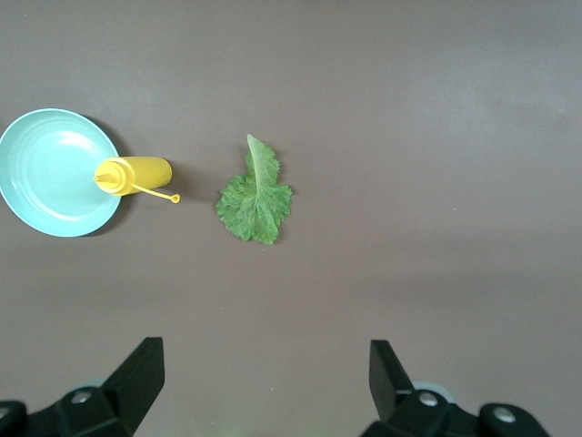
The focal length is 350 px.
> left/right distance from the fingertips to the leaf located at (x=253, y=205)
Left by 0.049 m
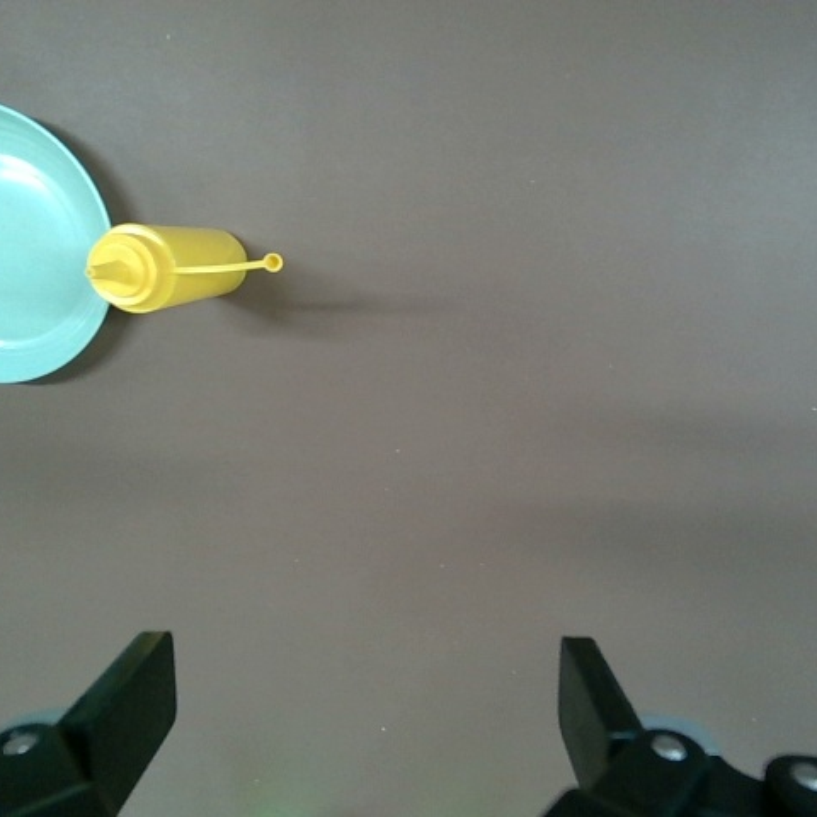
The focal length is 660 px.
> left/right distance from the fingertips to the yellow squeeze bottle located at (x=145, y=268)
Left by 0.132 m
